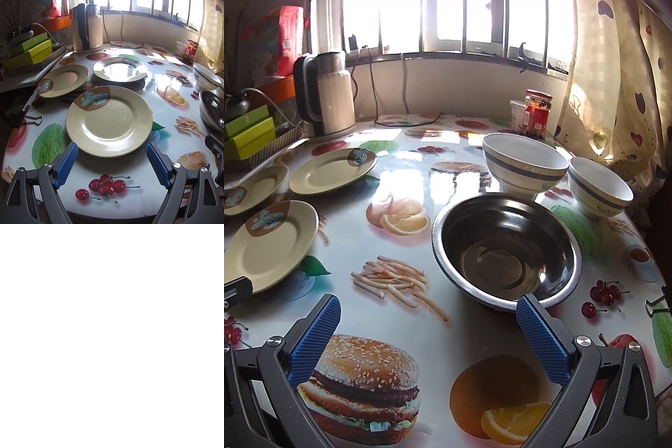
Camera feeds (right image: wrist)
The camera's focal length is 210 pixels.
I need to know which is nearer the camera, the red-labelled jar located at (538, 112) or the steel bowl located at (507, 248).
The steel bowl.
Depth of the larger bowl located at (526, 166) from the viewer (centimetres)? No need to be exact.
Around 20 cm.
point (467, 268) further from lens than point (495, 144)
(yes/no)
No.
